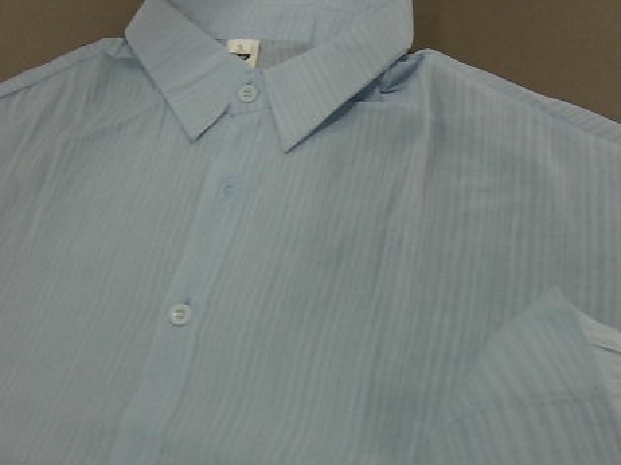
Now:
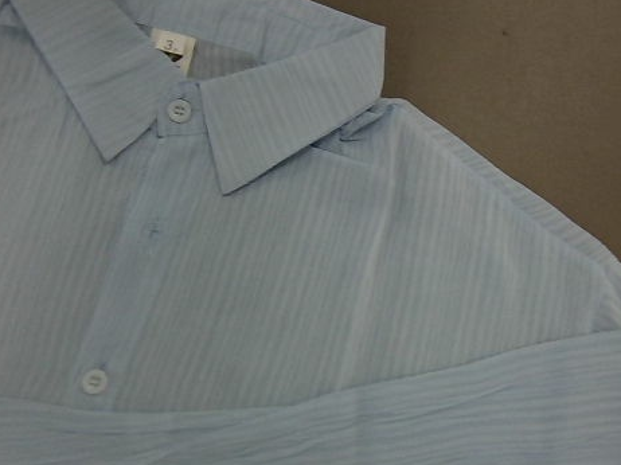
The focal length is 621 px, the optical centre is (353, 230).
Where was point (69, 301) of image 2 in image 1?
[162, 253]
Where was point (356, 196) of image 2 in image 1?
[400, 134]
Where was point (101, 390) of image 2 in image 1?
[186, 321]
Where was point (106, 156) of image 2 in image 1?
[192, 137]
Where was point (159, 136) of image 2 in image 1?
[232, 115]
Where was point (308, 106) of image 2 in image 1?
[353, 70]
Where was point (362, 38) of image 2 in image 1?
[392, 8]
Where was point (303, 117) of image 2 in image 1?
[349, 79]
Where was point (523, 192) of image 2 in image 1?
[561, 105]
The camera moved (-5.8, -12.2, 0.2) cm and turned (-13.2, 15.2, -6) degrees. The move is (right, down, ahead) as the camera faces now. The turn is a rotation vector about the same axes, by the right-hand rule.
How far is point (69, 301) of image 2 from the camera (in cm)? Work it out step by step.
In image 1: (162, 253)
Lens distortion: small
With the camera's turn undone = (162, 253) rotated by (13.2, -15.2, 6) degrees = (-41, 68)
Parallax in y = 68 - 301 = -233 px
Pixels from centre = 68 - 230 = -162 px
Depth = (focal length × move down - pixels from centre × move ahead) / parallax = (621 × (-12.2) - (-162) × 0.2) / (-233) = (-7576.2 - (-32.4)) / (-233) = -7543.8 / (-233) = 32.4 cm
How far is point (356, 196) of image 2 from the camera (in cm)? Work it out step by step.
In image 1: (400, 134)
Lens distortion: small
With the camera's turn undone = (400, 134) rotated by (13.2, -15.2, 6) degrees = (250, -27)
Parallax in y = -27 - 196 = -223 px
Pixels from centre = -27 - 230 = -257 px
Depth = (focal length × move down - pixels from centre × move ahead) / parallax = (621 × (-12.2) - (-257) × 0.2) / (-223) = (-7576.2 - (-51.4)) / (-223) = -7524.8 / (-223) = 33.7 cm
